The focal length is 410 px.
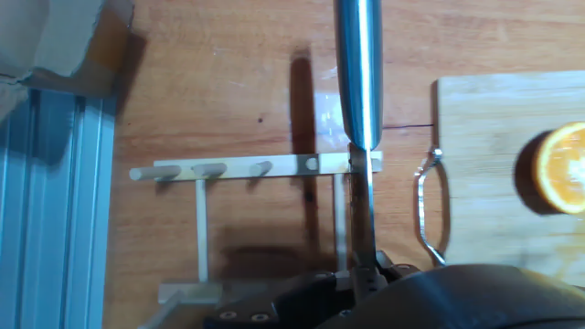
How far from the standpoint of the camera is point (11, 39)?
28.9 cm

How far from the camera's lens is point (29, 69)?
283 millimetres

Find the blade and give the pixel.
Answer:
(363, 203)

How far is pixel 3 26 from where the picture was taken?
0.962 feet

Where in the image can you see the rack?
(256,169)

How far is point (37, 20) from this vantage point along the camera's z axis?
0.292m
